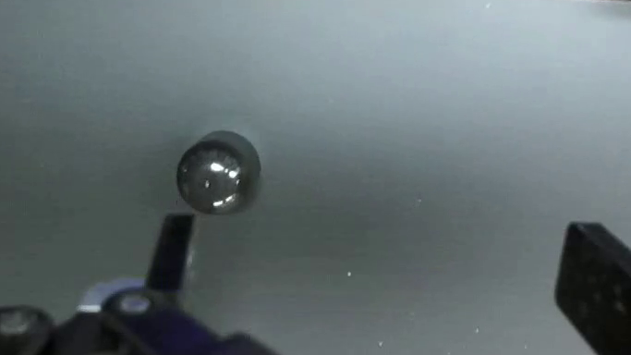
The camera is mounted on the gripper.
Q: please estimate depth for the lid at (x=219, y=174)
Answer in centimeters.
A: 44.4 cm.
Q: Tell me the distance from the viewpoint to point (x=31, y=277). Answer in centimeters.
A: 52.5 cm.
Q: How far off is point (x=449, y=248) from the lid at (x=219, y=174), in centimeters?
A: 17.5 cm.
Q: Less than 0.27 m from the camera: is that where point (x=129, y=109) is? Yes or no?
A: No.
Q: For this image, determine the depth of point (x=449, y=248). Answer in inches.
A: 19.5 in.
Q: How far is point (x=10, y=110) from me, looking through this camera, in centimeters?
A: 49.2 cm.
